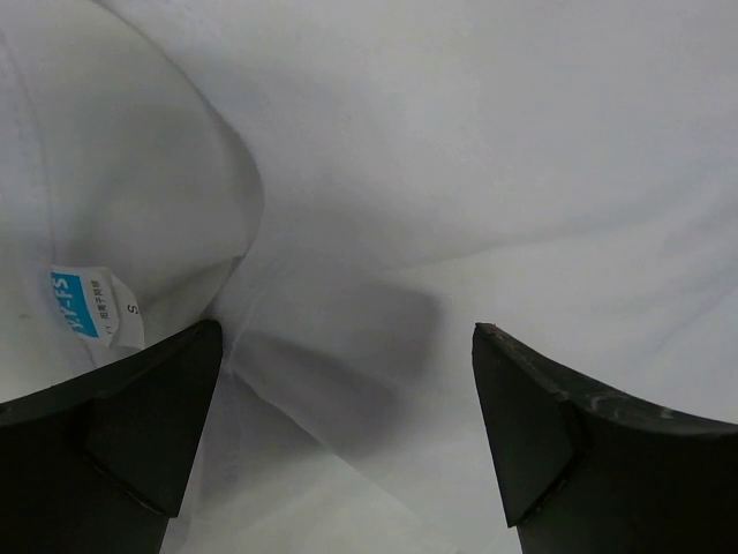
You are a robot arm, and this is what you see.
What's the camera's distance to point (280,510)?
approx. 19.7 centimeters
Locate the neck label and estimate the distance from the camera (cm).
(88,304), 13.8 centimeters
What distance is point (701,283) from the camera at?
approx. 20.9 centimeters
